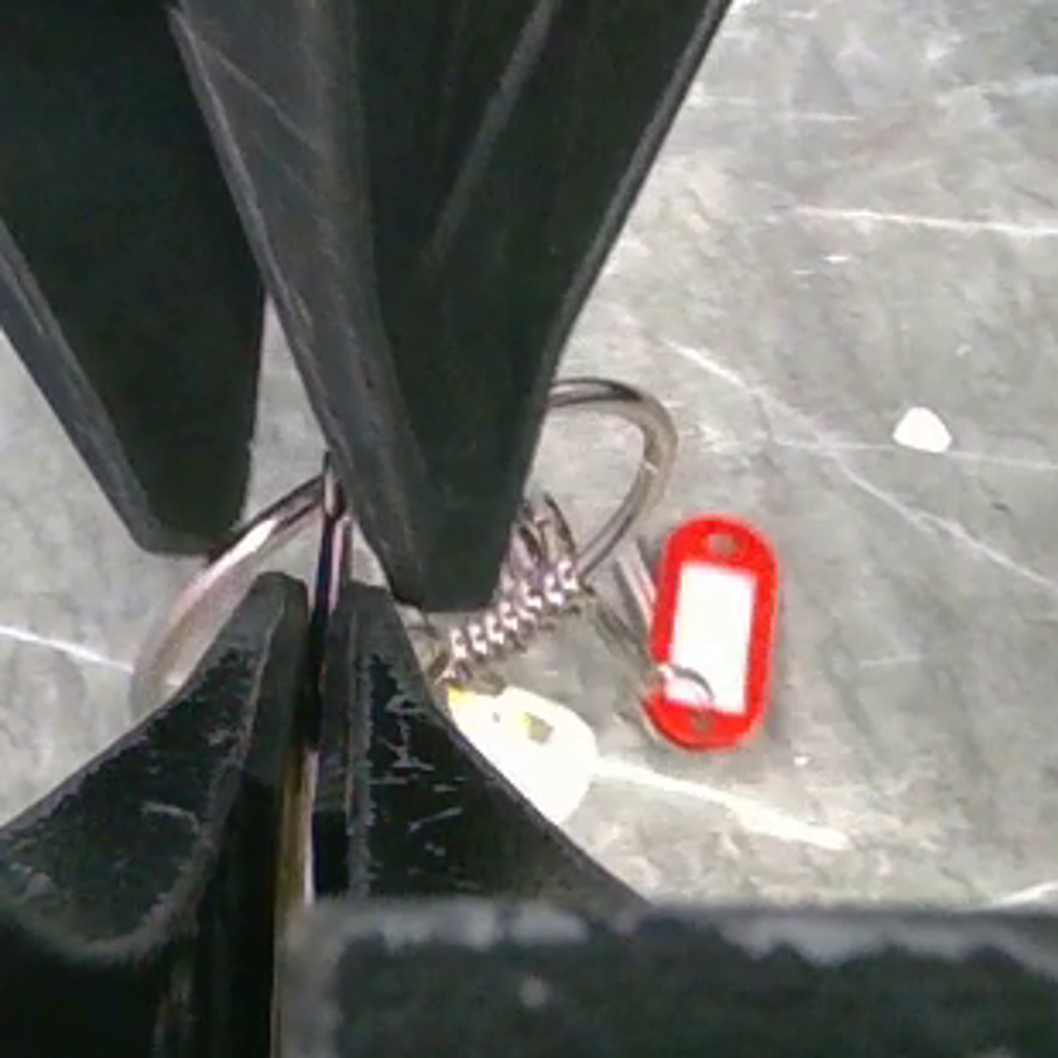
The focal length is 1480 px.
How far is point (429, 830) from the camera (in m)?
0.085
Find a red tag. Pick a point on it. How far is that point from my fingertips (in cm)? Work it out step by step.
Where the fingertips would meet: pixel (329, 608), depth: about 14.9 cm
Red tag: pixel (710, 631), depth: about 27.3 cm
Ahead = object depth - fingertip depth = 27.3 - 14.9 = 12.4 cm
Right of the fingertips: about 6.5 cm
Down from the fingertips: about 1.9 cm
Distance = sqrt(ahead^2 + right^2 + down^2) = sqrt(12.4^2 + 6.5^2 + 1.9^2) = 14.1 cm
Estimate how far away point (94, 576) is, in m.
0.340
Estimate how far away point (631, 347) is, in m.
0.318
